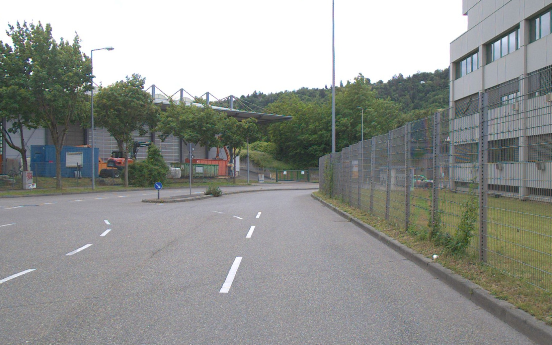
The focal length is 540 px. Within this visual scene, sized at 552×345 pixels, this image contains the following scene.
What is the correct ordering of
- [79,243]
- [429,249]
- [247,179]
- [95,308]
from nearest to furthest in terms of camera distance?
[95,308] < [429,249] < [79,243] < [247,179]

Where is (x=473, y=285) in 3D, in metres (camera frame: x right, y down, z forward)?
(2.51, 1.37, 6.73)

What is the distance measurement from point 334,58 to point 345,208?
11.7 metres

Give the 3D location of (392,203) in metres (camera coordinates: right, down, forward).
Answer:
(3.23, 0.81, 14.76)

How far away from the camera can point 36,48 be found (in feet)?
134

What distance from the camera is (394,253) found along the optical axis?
10438 mm

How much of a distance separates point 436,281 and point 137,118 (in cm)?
4506

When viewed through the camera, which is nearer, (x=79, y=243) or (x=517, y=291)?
(x=517, y=291)

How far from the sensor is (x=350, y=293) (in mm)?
6917

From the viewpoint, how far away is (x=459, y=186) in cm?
918

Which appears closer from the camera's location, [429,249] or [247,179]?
[429,249]

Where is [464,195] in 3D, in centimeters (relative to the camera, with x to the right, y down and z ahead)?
(313, 36, 886)

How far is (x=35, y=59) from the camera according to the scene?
129 ft

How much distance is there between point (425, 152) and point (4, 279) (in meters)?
8.09

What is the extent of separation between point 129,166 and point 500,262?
4827cm

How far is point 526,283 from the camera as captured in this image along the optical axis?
6.52 meters

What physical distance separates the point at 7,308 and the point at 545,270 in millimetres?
6920

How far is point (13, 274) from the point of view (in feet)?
25.8

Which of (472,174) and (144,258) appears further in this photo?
(144,258)

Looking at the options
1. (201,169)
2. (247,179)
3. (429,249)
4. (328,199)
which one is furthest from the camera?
(247,179)

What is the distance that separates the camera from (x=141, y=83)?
4967cm

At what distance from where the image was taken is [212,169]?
7162cm

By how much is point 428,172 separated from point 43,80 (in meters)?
33.6
